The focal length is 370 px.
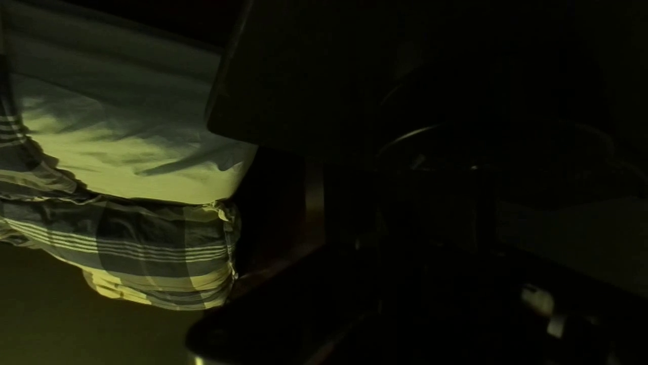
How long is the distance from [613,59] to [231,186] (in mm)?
494

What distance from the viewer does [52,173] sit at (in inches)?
19.52

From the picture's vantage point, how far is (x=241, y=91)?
206mm

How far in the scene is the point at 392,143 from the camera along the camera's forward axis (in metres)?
0.186

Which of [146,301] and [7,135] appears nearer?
[7,135]

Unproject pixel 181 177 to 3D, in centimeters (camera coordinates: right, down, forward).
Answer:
(-19.3, -0.9, 49.4)

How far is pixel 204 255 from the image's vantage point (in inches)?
27.93

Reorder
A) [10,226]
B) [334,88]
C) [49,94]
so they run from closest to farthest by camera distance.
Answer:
[334,88] < [49,94] < [10,226]

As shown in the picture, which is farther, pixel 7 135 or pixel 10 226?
pixel 10 226

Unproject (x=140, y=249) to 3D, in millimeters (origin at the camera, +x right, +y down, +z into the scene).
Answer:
(-340, 120, 680)

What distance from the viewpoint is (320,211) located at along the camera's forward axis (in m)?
0.435

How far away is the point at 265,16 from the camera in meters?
0.150

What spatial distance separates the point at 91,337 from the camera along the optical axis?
219.7 centimetres

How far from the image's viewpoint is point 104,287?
3.319 feet

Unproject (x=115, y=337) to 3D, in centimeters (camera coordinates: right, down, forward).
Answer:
(-131.7, 95.9, 231.8)

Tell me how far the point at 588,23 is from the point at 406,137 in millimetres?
83

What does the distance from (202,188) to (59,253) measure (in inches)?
14.17

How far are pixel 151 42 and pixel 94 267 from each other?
0.491m

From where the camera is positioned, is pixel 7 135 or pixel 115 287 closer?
pixel 7 135

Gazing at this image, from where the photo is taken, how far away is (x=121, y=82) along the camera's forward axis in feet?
1.357

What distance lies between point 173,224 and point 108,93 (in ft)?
1.053

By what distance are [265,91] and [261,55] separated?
3.3cm

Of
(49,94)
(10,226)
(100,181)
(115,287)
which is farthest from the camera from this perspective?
(115,287)
